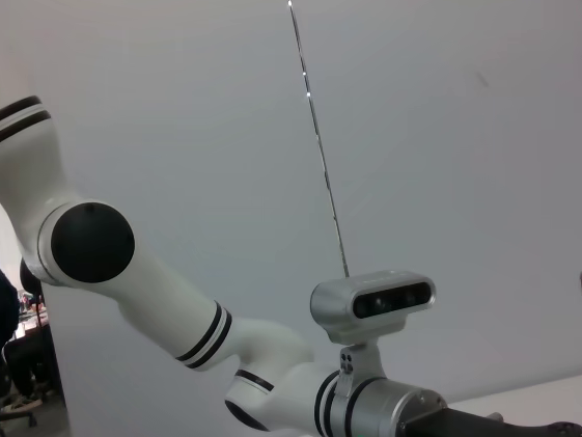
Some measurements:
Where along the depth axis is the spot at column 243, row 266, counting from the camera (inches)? 33.4
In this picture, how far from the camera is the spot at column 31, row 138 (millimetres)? 447
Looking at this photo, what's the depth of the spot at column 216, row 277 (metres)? 0.845
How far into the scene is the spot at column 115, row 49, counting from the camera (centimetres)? 81.9
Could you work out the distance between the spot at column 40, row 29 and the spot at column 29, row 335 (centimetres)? 392.4
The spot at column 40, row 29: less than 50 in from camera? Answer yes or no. Yes
